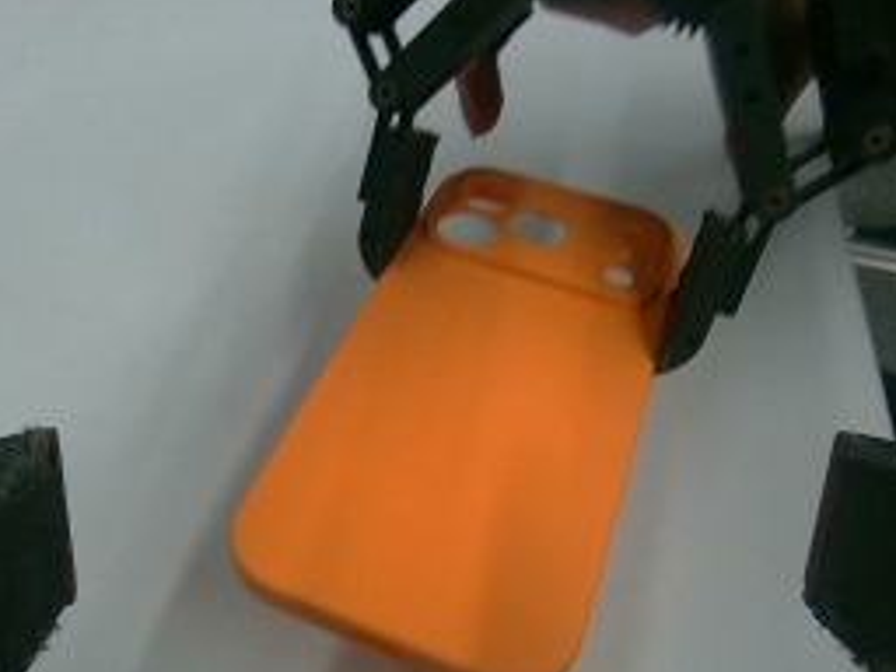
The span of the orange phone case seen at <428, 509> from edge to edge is 7.3 centimetres.
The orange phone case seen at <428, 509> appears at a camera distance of 16.3 centimetres.
